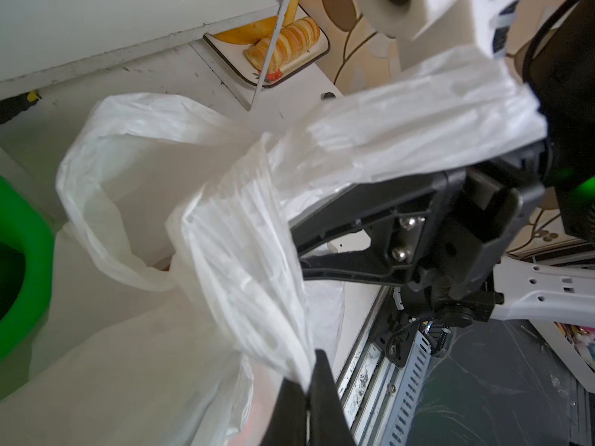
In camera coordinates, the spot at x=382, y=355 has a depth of 37.4cm.
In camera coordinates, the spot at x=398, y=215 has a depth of 9.5cm.
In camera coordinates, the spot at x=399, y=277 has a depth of 12.6cm.
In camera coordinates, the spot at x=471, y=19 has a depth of 6.7cm.
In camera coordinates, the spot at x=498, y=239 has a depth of 9.1cm.
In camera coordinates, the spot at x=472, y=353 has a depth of 44.5cm.
